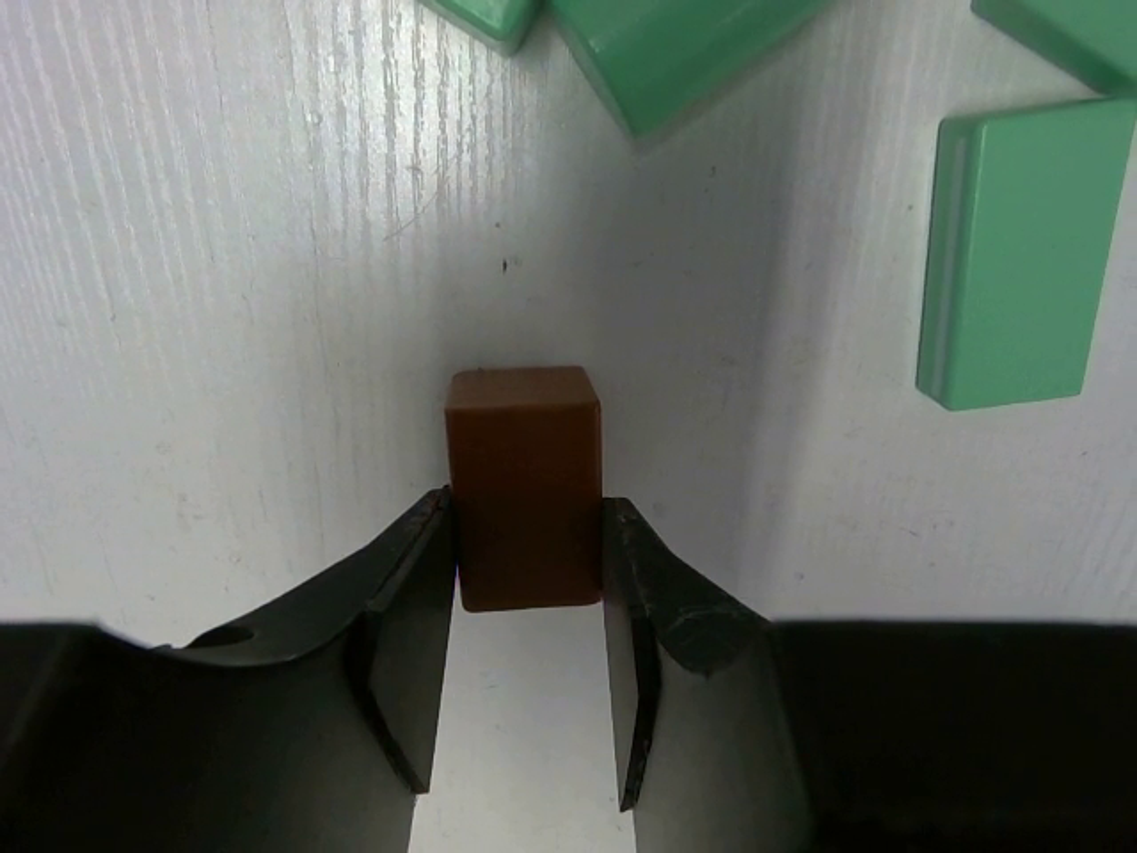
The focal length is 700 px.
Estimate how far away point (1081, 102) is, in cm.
12.9
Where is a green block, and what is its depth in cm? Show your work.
Position in the image: (1027, 182)
Edges: (1013, 402), (1039, 108)
Size in the image = √((1039 − 1013)² + (402 − 108)²) = 295 px
Actual size ≈ 5.8 cm
Depth = focal length × actual size / size in the image = 700 × 5.8 / 295 = 13.8 cm
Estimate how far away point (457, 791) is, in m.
0.212
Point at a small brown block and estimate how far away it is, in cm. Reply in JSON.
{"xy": [523, 427], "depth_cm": 13.4}
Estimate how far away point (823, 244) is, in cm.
14.9
